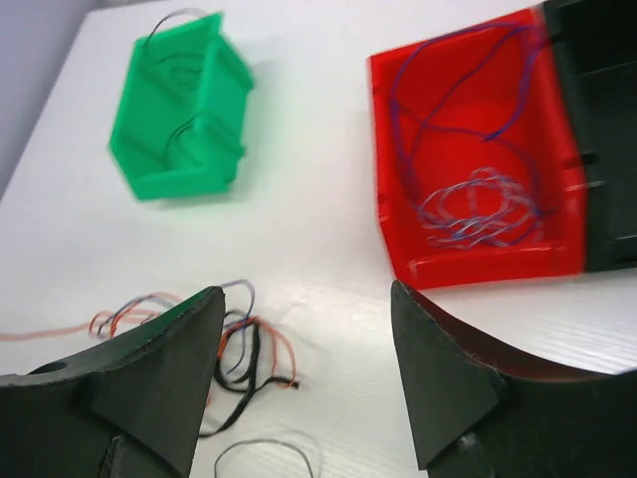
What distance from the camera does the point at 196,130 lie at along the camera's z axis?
360 mm

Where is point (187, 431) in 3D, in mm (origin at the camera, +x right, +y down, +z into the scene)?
(-37, 52, 108)

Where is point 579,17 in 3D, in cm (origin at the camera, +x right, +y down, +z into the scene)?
(17.5, -15.2, 26.3)

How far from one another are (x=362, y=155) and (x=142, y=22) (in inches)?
18.19

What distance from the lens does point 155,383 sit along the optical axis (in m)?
0.087

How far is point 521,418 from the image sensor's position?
53 millimetres

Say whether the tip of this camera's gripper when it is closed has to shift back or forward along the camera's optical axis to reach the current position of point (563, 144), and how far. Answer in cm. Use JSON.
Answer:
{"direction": "forward", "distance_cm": 8.4}

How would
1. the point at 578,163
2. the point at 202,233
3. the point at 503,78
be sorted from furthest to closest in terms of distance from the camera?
the point at 202,233, the point at 503,78, the point at 578,163

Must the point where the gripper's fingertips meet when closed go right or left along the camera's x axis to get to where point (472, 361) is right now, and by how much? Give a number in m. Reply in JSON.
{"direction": "right", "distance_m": 0.034}

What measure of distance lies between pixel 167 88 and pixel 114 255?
0.209 meters

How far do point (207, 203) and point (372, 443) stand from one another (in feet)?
0.946

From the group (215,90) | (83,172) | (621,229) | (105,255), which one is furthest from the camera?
(83,172)

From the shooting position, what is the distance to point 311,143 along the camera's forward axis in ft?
1.322

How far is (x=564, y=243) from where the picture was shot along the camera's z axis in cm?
24.2

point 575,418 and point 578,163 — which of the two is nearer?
point 575,418

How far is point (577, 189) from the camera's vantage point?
0.224 metres

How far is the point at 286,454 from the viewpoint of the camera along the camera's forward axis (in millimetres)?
317

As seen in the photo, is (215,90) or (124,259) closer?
(215,90)

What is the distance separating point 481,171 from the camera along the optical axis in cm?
32.3

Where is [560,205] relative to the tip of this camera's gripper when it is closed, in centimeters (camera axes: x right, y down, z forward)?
(15.3, -4.1, 9.1)

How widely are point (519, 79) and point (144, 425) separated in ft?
1.104

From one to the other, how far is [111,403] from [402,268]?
230 mm

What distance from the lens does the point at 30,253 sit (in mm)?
526

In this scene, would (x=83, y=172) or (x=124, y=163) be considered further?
(x=83, y=172)

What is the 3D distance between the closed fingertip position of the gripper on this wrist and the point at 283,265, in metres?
0.225

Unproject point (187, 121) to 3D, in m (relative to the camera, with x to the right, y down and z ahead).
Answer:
(-0.161, -0.145, 0.475)

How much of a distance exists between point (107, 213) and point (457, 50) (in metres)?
0.434
